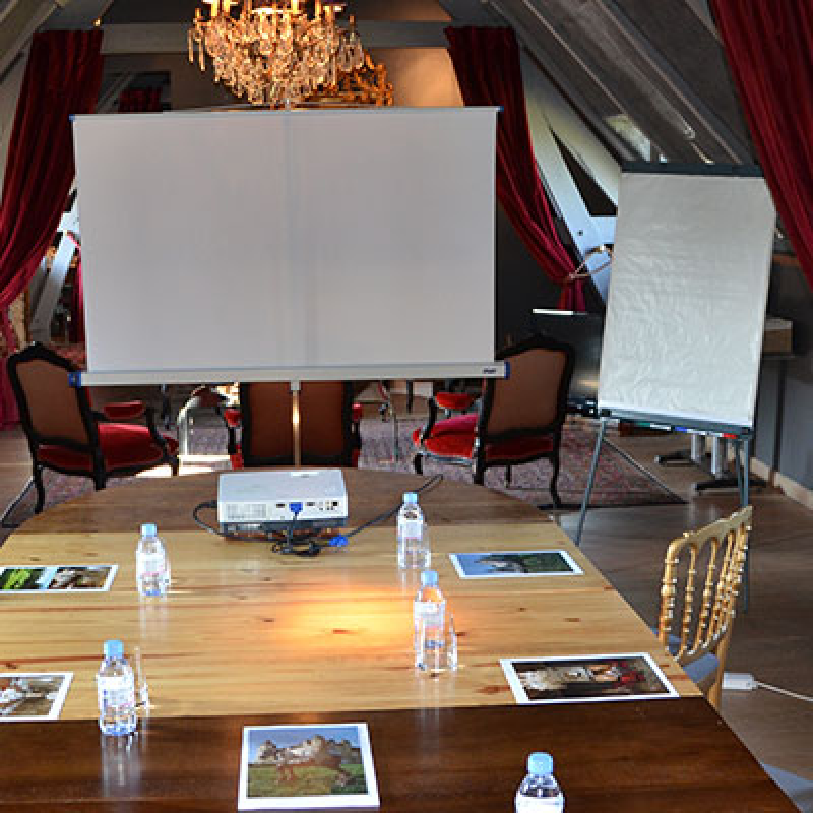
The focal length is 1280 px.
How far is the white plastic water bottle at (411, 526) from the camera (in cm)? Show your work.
Edges: (411, 491), (414, 569)
Actual size: about 18.5 cm
Size in pixels = sqrt((414 - 411)^2 + (569 - 491)^2) = 78 px
Depth = focal length * actual size / size in pixels = 1280 * 18.5 / 78 = 303.6 cm
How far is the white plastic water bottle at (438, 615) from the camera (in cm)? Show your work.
Edges: (430, 568), (435, 673)
Actual size: about 19.7 cm
Size in pixels = sqrt((435 - 430)^2 + (673 - 568)^2) = 105 px
Depth = focal length * actual size / size in pixels = 1280 * 19.7 / 105 = 240.2 cm
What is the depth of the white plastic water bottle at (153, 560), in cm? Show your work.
Edges: (151, 523), (154, 598)
Actual size: about 16.5 cm
Size in pixels = sqrt((154 - 151)^2 + (598 - 523)^2) = 75 px
Depth = focal length * actual size / size in pixels = 1280 * 16.5 / 75 = 281.6 cm
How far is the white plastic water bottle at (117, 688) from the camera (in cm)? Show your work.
Edges: (113, 639), (119, 737)
Actual size: about 16.5 cm
Size in pixels = sqrt((119 - 113)^2 + (737 - 639)^2) = 98 px
Depth = focal length * actual size / size in pixels = 1280 * 16.5 / 98 = 215.5 cm
